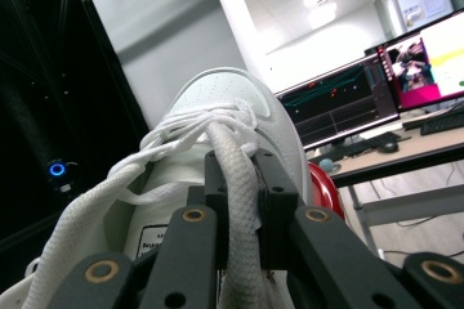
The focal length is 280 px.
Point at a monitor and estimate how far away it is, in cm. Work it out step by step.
Pixel: (337, 104)
Edges: (326, 73), (350, 134)
Apparent size = √((350 − 326)² + (134 − 73)²) = 66 px
True size ≈ 34.4 cm
Distance from the camera = focal length × true size / apparent size = 280 × 34.4 / 66 = 145.9 cm
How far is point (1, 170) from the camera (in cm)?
106.9
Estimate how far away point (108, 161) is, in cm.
145.8
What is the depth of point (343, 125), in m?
1.467
